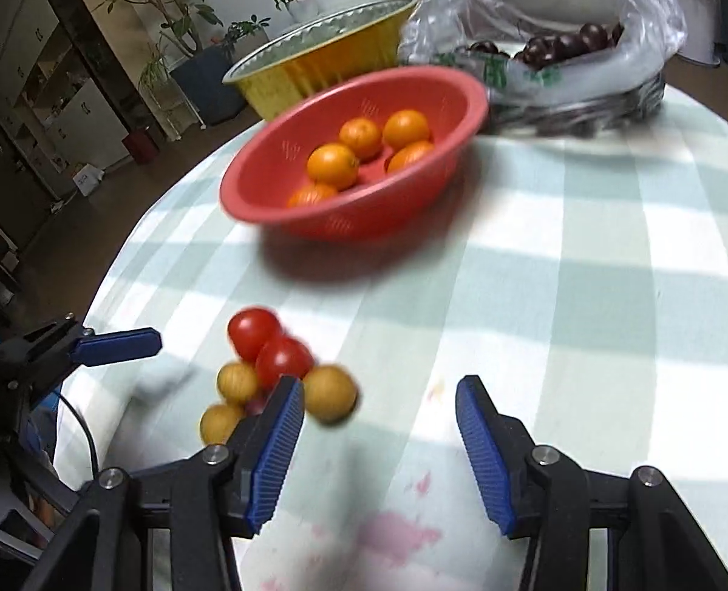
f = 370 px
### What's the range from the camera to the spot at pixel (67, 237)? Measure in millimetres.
2433 millimetres

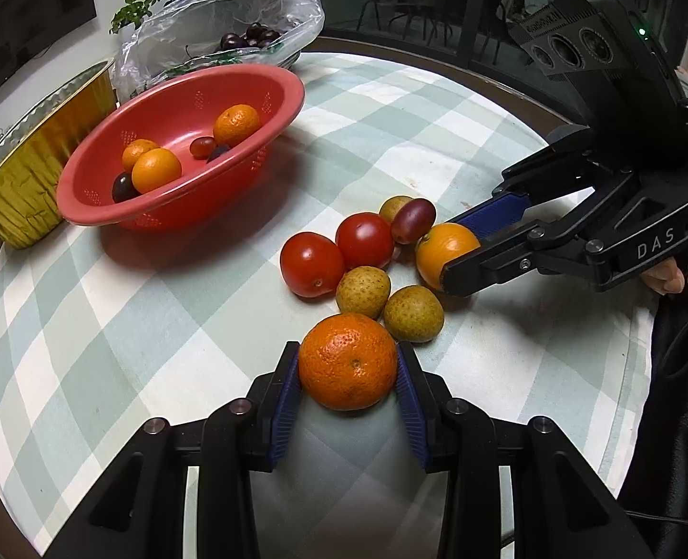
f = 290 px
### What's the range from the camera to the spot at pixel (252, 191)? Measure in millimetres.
191 millimetres

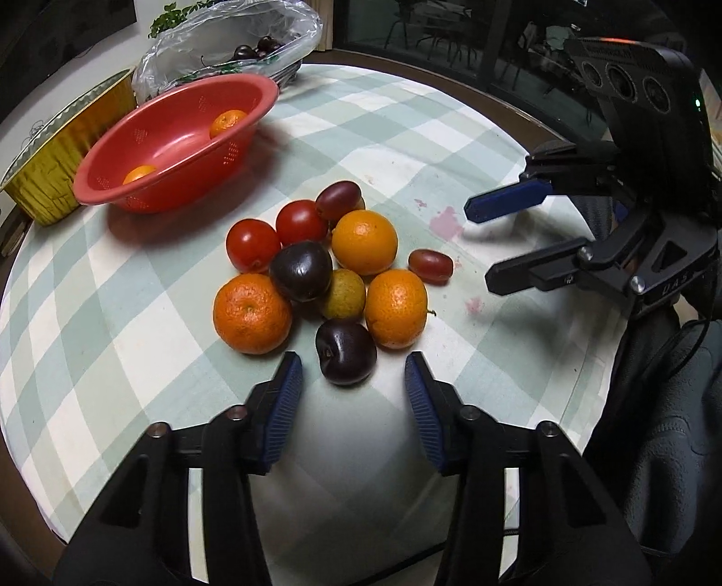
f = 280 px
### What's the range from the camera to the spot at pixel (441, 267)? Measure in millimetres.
151 millimetres

